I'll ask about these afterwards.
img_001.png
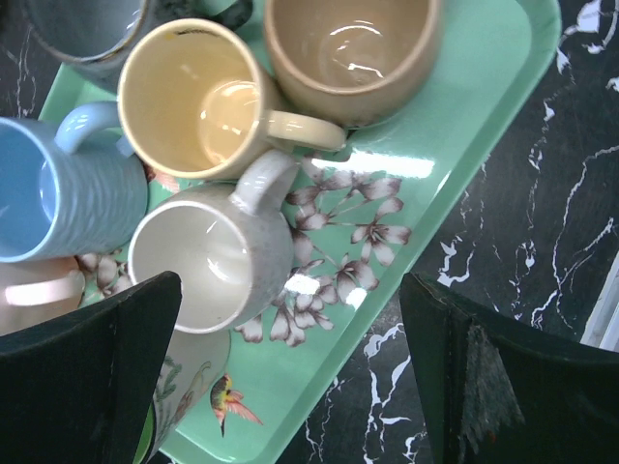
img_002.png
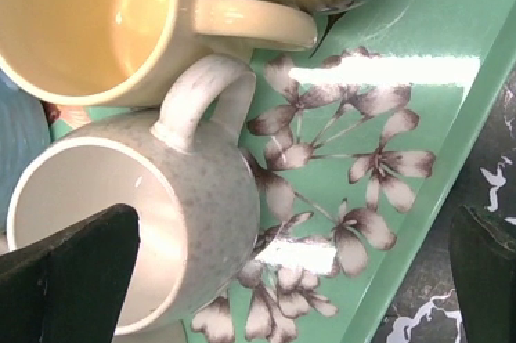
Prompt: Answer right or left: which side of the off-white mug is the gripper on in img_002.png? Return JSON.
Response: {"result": "right"}

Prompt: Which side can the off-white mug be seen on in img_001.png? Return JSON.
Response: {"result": "left"}

